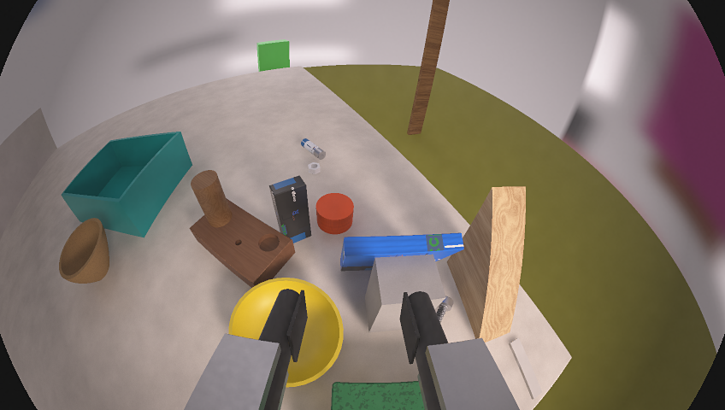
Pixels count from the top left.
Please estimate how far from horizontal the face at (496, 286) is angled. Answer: 48°
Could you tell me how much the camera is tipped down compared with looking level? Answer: 45°
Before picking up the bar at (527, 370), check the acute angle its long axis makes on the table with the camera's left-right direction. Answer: 75°
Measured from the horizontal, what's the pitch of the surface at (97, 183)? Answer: 90°
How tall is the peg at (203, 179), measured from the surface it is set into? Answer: 0.05 metres
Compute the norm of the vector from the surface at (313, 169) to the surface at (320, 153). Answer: 0.04 metres
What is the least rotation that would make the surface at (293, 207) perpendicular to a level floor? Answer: 0°
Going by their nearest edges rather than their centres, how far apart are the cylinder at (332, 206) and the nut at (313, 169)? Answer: 0.07 metres
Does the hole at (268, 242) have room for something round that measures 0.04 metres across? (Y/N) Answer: N
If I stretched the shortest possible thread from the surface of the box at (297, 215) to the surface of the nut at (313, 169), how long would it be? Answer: 0.09 metres
